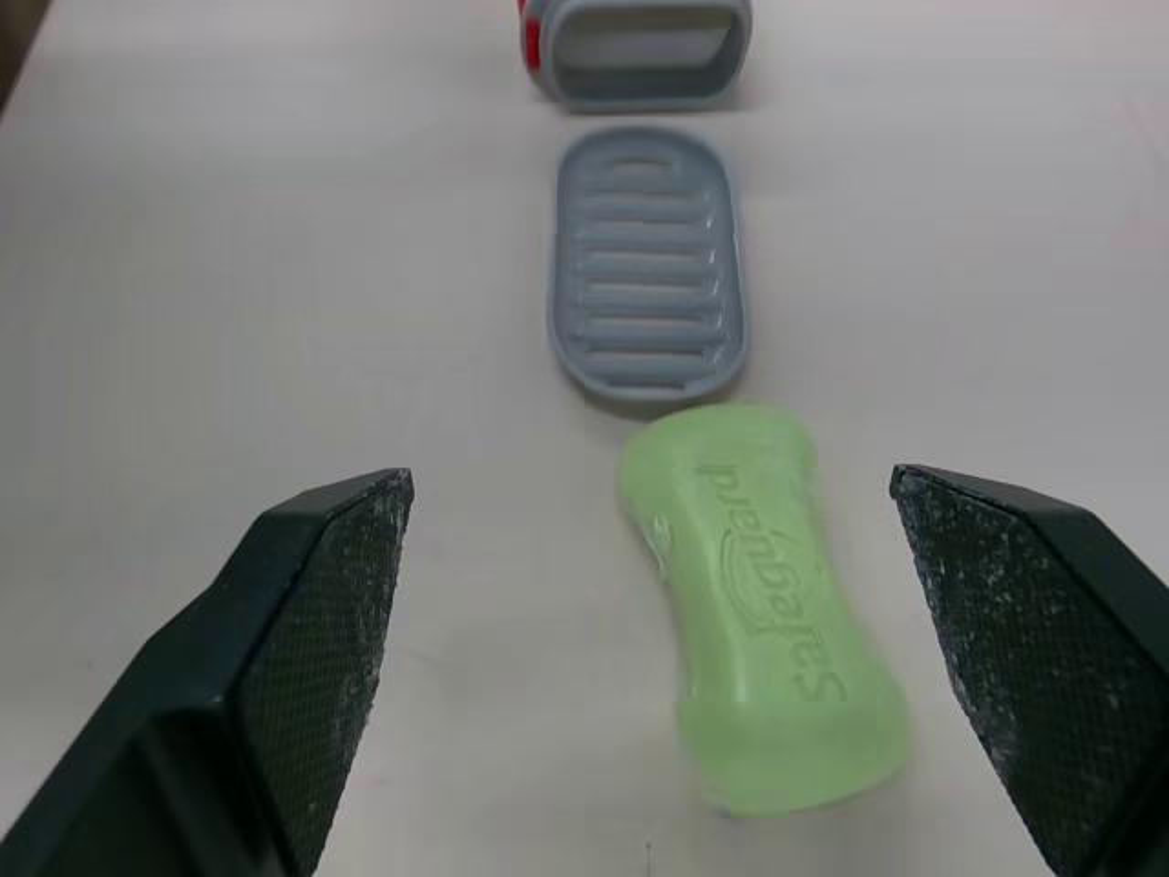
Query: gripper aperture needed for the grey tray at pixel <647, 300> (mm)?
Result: around 55 millimeters
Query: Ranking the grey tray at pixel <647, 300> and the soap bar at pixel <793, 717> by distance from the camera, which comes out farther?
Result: the grey tray
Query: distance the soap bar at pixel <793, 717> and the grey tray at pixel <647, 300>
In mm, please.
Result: around 118 millimeters
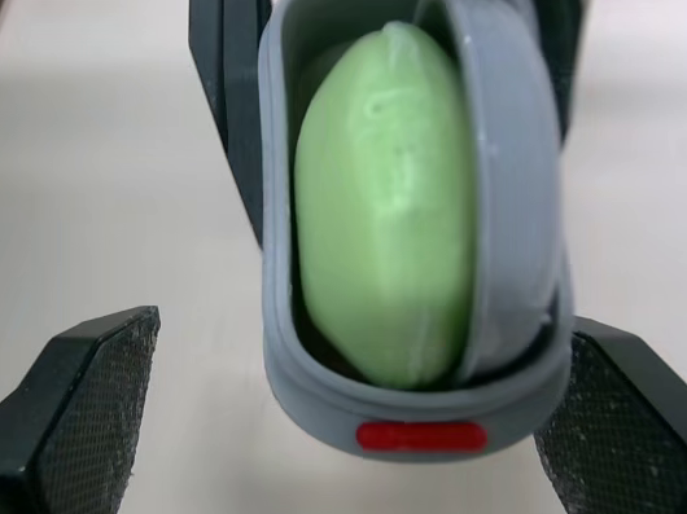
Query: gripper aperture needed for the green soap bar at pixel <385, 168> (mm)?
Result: around 22 millimeters
